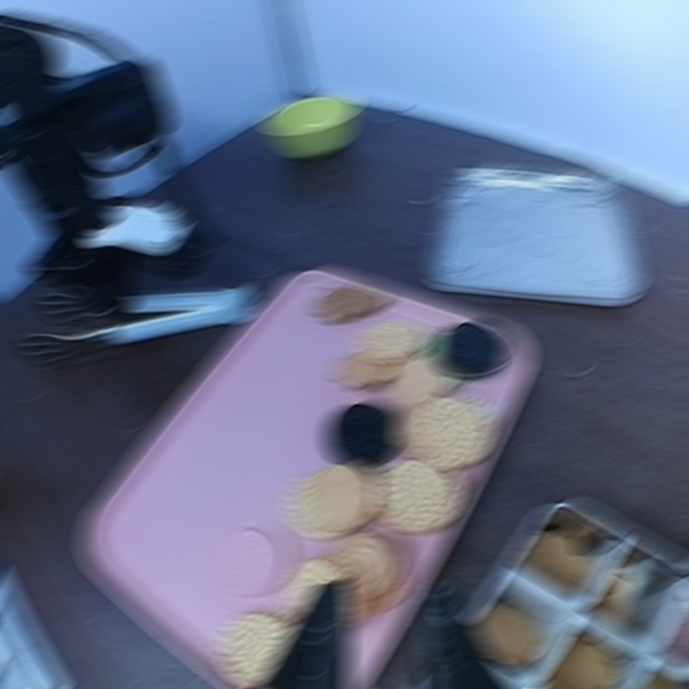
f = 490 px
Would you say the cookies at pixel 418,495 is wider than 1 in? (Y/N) Y.
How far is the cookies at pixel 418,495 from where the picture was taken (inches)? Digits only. 10.9
